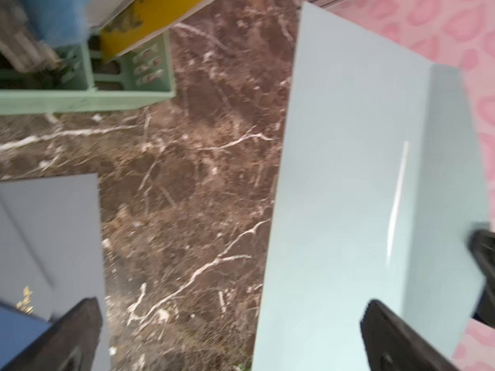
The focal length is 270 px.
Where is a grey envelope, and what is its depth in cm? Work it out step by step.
Position in the image: (33, 225)
Edges: (29, 179), (40, 317)
Apparent size = √((40 − 29)² + (317 − 179)²) = 138 px
Real size ≈ 13.0 cm
Distance from the camera = focal length × real size ÷ apparent size = 270 × 13.0 ÷ 138 = 25.4 cm
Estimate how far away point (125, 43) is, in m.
0.268
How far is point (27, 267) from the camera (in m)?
0.260
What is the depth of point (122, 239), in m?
0.329
